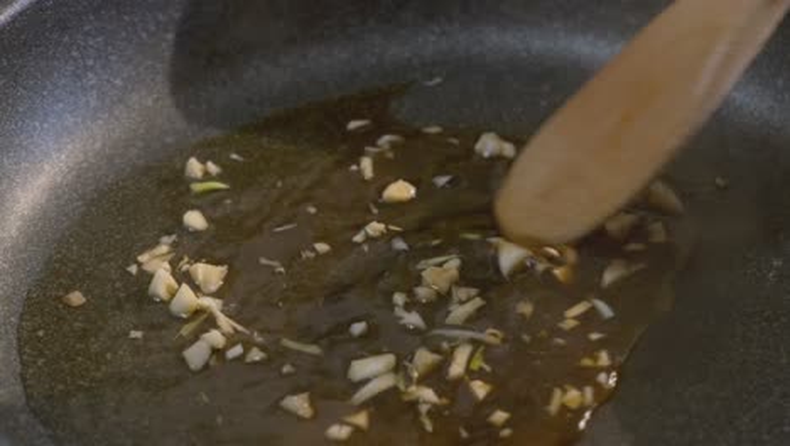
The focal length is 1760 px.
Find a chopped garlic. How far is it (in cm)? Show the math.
Pixel: (370, 367)
Edge pixels: (346, 375), (395, 358)
Apparent size = √((395 − 346)² + (375 − 358)²) = 52 px
Physical size ≈ 1.1 cm
Distance from the camera = focal length × physical size / apparent size = 1760 × 1.1 / 52 = 37.2 cm
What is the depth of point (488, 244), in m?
0.402
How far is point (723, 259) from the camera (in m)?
0.400
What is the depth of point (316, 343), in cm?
38.0
